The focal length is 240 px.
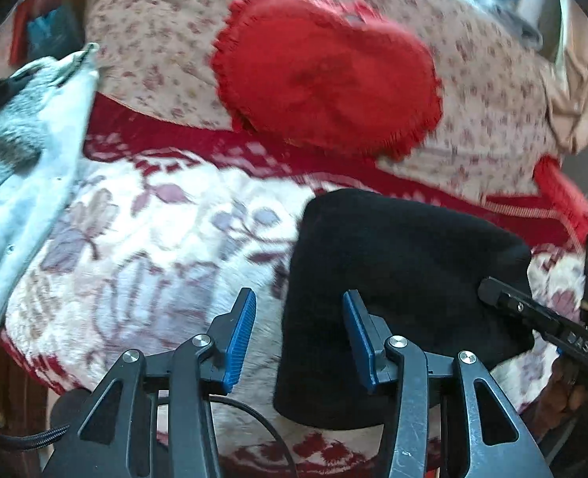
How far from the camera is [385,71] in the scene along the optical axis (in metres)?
0.302

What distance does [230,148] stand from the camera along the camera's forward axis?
321 mm

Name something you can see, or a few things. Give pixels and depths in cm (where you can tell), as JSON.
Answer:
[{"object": "red cushion", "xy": [324, 71], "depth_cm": 31.0}, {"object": "flowered blanket", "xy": [151, 256], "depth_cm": 20.2}, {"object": "pale blue garment", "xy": [28, 146]}]

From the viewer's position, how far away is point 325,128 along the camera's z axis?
1.245 feet

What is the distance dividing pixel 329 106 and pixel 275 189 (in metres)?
0.186

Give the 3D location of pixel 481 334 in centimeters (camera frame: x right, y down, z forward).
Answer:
(13.3, 6.8, 12.4)

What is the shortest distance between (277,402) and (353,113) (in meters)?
0.403

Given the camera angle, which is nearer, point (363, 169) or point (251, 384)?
point (251, 384)

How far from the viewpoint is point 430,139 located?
1.480ft

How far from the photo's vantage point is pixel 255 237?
238mm

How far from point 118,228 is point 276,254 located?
17.5 centimetres

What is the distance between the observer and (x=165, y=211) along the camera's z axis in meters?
0.237

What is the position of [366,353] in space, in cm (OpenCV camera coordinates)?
(2.5, 4.0, 7.6)

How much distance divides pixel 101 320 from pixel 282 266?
0.600 feet

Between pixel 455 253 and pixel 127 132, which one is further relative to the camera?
pixel 127 132

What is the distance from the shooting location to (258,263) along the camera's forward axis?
223mm

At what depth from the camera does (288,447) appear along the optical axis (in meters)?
0.153

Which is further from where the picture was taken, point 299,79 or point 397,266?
point 299,79
